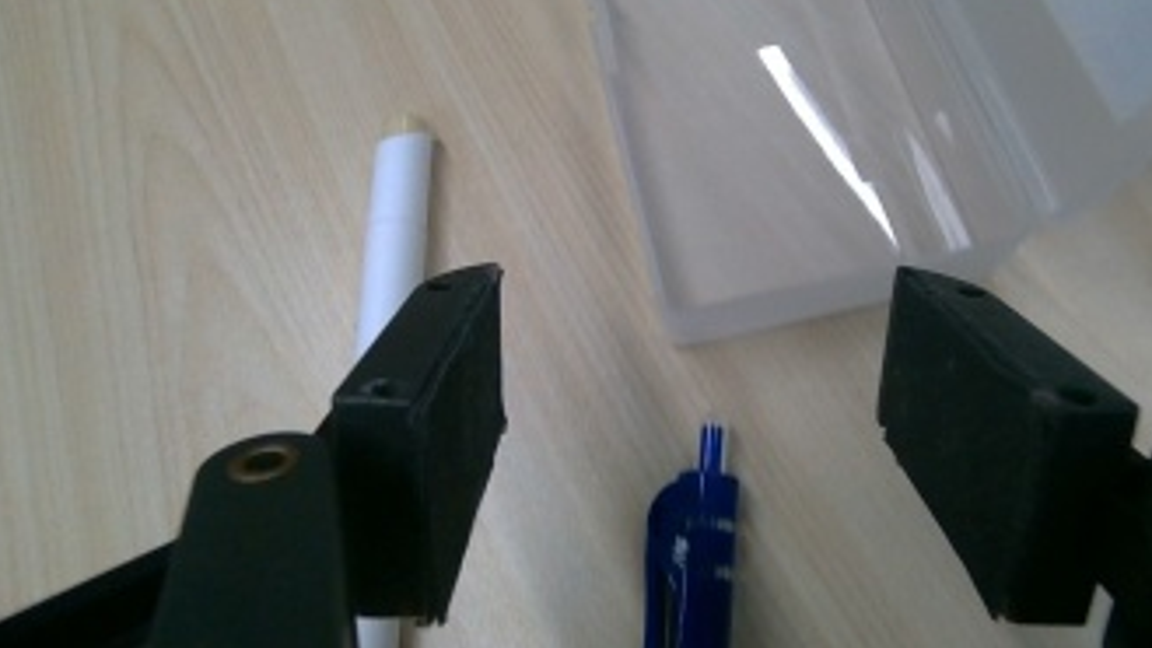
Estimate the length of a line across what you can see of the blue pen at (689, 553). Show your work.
Actual span ~ 1.5 cm
Edges: (645, 552), (732, 554)
Apparent span = sqrt((732 - 645)**2 + (554 - 552)**2) = 87 px
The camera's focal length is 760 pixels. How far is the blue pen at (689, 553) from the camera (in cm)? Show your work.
Depth = focal length * actual span / apparent span = 760 * 1.5 / 87 = 13.1 cm
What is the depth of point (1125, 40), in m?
0.122
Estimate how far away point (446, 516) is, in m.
0.076
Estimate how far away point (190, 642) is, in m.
0.048
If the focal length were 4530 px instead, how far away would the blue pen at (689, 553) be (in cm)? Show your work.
Depth = focal length * actual span / apparent span = 4530 * 1.5 / 87 = 78.1 cm
